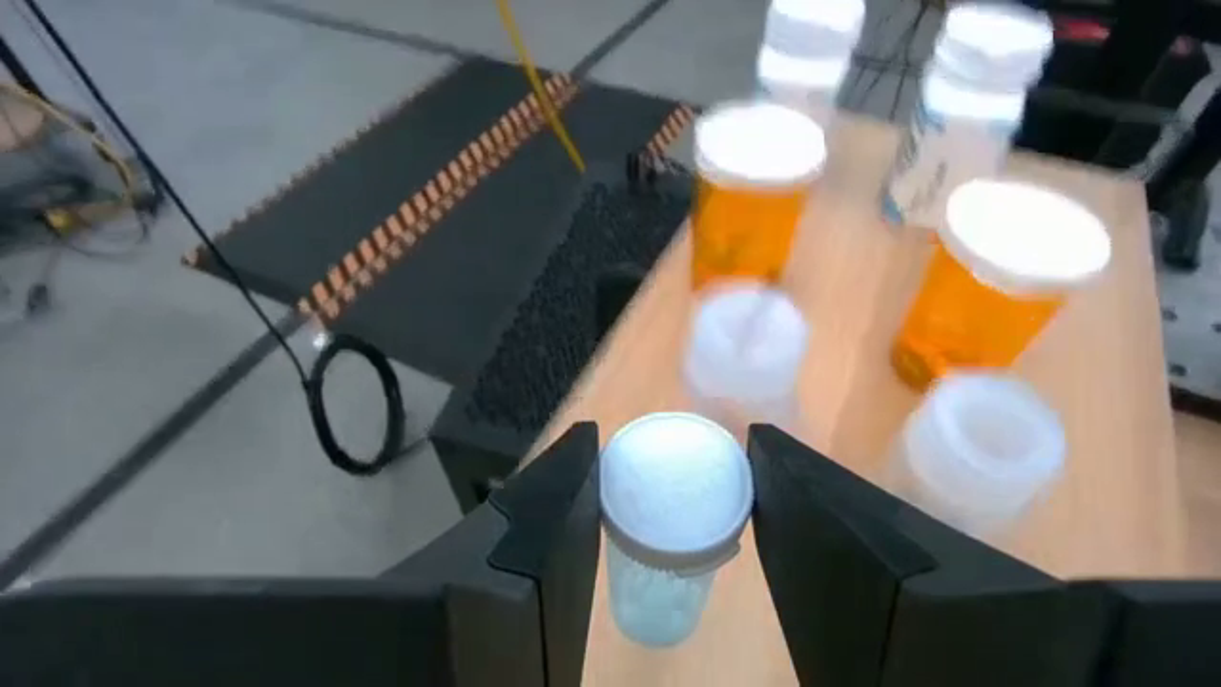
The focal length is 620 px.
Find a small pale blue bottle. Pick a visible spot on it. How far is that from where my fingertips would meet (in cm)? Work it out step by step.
Where the fingertips would meet: pixel (672, 458), depth: about 11.0 cm
Small pale blue bottle: pixel (666, 506), depth: about 9.4 cm
Forward = object depth - fingertip depth = 9.4 - 11.0 = -1.6 cm
Right of the fingertips: about -0.2 cm
Down from the fingertips: about 0.5 cm
Straight-line distance = sqrt(forward^2 + right^2 + down^2) = sqrt((-1.6)^2 + (-0.2)^2 + 0.5^2) = 1.7 cm
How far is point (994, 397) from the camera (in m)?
0.14
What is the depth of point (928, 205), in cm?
27.0
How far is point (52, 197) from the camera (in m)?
1.90
